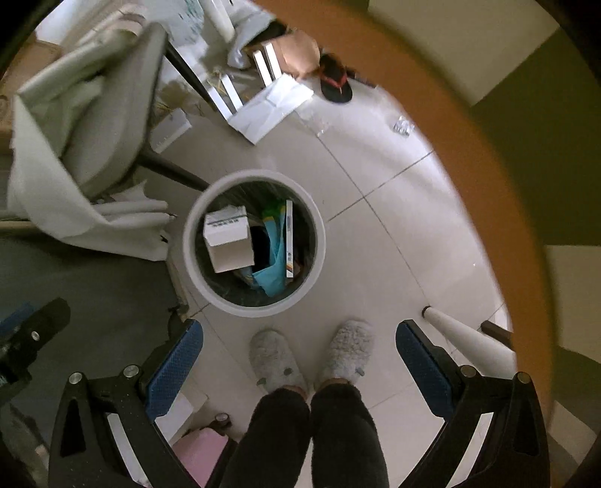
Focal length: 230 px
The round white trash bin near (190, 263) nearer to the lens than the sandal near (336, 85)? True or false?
true
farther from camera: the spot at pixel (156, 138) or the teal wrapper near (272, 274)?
spot at pixel (156, 138)
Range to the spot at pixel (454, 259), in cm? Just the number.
56.9
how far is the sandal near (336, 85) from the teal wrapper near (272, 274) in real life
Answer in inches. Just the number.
23.4
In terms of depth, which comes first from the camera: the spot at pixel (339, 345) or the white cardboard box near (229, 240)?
white cardboard box near (229, 240)
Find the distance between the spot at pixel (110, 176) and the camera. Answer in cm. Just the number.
23.7
